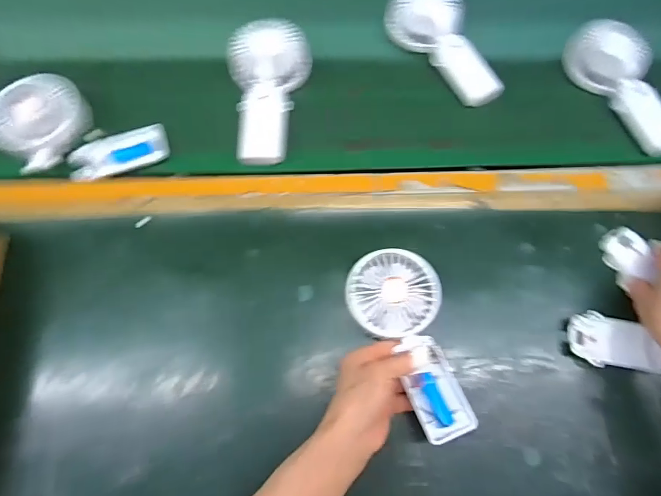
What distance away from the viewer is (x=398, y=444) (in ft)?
1.32

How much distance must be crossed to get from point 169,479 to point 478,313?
340mm

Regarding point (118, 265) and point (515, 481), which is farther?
point (118, 265)

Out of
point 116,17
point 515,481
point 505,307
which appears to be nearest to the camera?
point 515,481

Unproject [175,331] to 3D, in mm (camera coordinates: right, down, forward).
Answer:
(-156, 85, 445)

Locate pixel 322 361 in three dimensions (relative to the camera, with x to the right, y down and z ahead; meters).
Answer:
(-0.008, 0.121, 0.453)

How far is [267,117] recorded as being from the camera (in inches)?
19.57

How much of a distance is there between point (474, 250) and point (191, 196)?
0.32m

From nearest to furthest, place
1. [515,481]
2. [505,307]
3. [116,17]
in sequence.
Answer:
1. [515,481]
2. [505,307]
3. [116,17]

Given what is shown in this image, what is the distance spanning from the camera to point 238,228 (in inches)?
18.39

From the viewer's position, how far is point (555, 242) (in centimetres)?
45.5

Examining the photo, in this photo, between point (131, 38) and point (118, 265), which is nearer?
point (118, 265)

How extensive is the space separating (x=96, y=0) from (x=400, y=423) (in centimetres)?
79.4

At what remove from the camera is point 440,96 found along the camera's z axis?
600 mm

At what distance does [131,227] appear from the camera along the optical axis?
1.550 feet

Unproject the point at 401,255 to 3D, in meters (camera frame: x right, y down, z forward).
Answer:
(0.072, 0.007, 0.418)

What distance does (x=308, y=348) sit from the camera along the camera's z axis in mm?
454

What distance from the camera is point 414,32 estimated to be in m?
0.54

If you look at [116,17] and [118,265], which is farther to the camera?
[116,17]

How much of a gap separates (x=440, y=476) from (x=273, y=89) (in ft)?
1.48

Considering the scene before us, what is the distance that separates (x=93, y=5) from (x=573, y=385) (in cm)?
88.3

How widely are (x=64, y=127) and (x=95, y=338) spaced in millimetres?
235

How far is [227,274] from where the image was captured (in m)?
0.46
